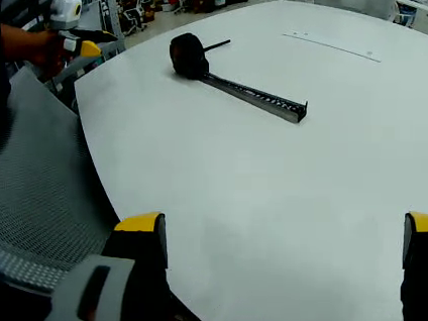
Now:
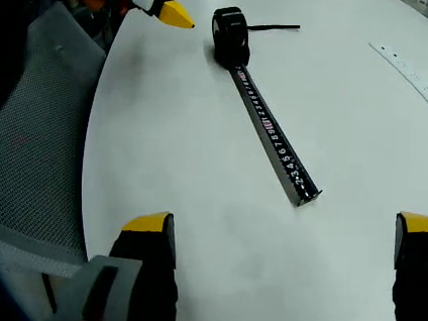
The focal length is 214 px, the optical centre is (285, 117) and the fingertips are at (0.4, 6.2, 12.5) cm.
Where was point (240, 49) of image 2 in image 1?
[201, 63]
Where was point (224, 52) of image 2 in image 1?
[189, 69]
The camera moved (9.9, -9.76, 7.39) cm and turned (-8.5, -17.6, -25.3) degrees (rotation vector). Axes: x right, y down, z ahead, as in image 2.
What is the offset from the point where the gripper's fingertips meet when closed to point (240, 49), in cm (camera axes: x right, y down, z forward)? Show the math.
Same point in image 1: (201, 63)
Lens distortion: small
With the camera's turn undone = (201, 63) rotated by (8.5, 17.6, 25.3) degrees = (304, 15)
Disparity in x = 304 - 240 = 64 px
Pixels from centre = 304 - 285 = 19 px
Depth = (focal length * move right - pixels from centre * move ahead) / disparity = (214 * 9.9 - 19 * 7.39) / 64 = (2118.6 - 140.41) / 64 = 1978.19 / 64 = 30.9 cm
Right of the camera ~ -6.8 cm
Down from the camera ~ -10.2 cm
From the fingertips = (right, down, depth) - fingertips = (-6.8, -10.2, 30.9) - (0.4, 6.2, 12.5) = (-7.2, -16.4, 18.4) cm
If I closed now, would that point be between the fingertips? no
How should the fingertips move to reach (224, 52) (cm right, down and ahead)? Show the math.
Same point in image 1: (189, 69)
Lens distortion: noticeable, but triangulation still works here
With the camera's turn undone = (189, 69) rotated by (8.5, 17.6, 25.3) degrees = (291, 17)
Disparity in x = 291 - 224 = 67 px
Pixels from centre = 291 - 285 = 6 px
Depth = (focal length * move right - pixels from centre * move ahead) / disparity = (214 * 9.9 - 6 * 7.39) / 67 = (2118.6 - 44.34) / 67 = 2074.26 / 67 = 31.0 cm
Right of the camera ~ -9.4 cm
Down from the camera ~ -9.9 cm
From the fingertips = (right, down, depth) - fingertips = (-9.4, -9.9, 31.0) - (0.4, 6.2, 12.5) = (-9.8, -16.1, 18.5) cm
If I closed now, would that point be between the fingertips? no
